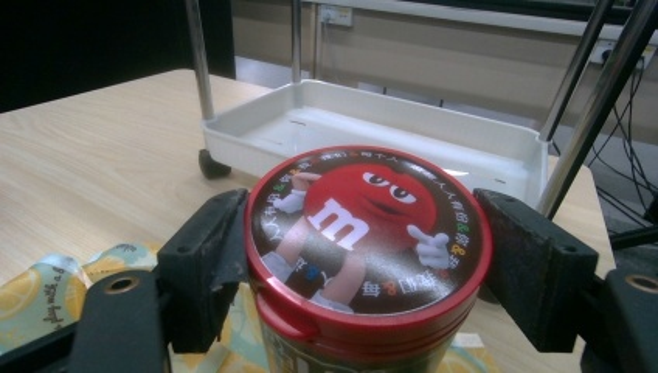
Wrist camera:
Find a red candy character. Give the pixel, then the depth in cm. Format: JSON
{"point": [365, 226], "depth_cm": 8.1}
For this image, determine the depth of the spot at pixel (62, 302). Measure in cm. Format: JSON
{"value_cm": 18.5}
